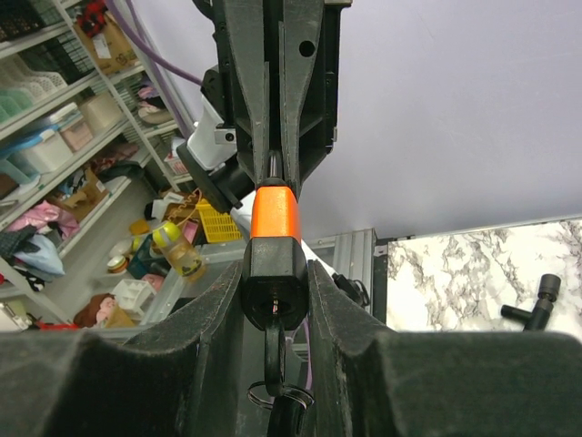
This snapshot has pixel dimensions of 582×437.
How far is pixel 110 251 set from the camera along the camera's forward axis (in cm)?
253.6

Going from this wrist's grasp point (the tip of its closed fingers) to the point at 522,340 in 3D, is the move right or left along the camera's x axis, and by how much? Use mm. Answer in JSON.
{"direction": "right", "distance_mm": 28}

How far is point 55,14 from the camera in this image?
2050mm

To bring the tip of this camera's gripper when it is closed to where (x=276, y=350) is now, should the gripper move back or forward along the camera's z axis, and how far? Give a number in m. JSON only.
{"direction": "back", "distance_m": 0.041}

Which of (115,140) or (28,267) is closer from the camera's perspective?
(28,267)

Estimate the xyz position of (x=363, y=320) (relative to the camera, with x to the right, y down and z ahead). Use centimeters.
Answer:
(1.6, 2.3, 8.4)

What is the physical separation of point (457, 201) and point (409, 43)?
0.350 meters

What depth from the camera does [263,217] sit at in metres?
0.137

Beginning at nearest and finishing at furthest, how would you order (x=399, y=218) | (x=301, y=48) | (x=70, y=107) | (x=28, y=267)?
(x=301, y=48), (x=399, y=218), (x=28, y=267), (x=70, y=107)

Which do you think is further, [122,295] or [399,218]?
[122,295]

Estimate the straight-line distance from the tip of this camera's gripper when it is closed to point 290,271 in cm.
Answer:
3.4

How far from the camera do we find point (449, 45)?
22.96 inches

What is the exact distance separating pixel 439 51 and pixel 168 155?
2234 millimetres

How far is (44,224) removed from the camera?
1.792m

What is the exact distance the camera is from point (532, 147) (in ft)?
2.175

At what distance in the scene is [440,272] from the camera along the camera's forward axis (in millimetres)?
704

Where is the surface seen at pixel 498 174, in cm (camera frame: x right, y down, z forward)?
(41.2, -9.2, 71.1)

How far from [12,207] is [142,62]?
5.205ft

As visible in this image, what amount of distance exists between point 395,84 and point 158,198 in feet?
8.140

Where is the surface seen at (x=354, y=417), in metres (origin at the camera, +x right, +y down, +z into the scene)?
(0.009, 0.028, 0.050)

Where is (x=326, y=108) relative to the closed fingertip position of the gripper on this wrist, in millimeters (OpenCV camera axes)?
(26, -87, 67)

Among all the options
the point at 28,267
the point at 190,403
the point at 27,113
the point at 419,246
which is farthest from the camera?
the point at 27,113

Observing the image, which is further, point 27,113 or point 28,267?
point 27,113

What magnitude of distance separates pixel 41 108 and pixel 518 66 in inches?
89.65

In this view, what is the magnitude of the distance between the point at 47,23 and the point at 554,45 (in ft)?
8.277

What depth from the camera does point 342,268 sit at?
808mm

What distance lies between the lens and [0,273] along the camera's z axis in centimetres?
161.4
